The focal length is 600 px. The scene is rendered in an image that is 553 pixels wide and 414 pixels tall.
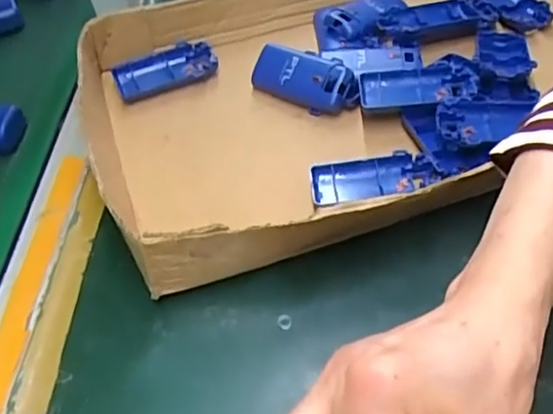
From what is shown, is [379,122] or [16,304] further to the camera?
[379,122]

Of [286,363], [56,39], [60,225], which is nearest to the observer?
[286,363]

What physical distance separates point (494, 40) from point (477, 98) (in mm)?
121

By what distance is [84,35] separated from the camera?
0.54 m

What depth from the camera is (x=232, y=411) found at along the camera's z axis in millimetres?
357

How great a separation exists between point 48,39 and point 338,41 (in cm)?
36.4

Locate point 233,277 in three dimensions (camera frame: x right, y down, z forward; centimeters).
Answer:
(-2.9, 4.8, 40.8)

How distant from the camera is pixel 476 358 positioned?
212 mm

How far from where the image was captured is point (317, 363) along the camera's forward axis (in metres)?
0.37

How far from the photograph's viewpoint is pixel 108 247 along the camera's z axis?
0.45 metres

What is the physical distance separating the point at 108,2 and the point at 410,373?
56.9 centimetres

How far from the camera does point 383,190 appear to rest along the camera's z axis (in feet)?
1.46

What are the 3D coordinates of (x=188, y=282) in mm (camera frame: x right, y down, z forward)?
(-58, 50, 398)

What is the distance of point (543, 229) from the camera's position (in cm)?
24.8

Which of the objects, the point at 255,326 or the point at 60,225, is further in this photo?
the point at 60,225

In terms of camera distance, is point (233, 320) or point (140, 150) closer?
point (233, 320)

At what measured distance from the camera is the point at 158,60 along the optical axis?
58.2 centimetres

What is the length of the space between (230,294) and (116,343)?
79 millimetres

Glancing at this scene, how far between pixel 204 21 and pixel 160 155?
0.18 metres

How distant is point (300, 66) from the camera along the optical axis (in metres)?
0.52

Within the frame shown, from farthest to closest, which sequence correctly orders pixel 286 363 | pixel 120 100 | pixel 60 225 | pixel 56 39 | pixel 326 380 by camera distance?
pixel 56 39 → pixel 120 100 → pixel 60 225 → pixel 286 363 → pixel 326 380

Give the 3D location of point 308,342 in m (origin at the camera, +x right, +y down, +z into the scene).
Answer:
(0.021, 0.087, 0.382)

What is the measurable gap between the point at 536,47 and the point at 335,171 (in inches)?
10.70
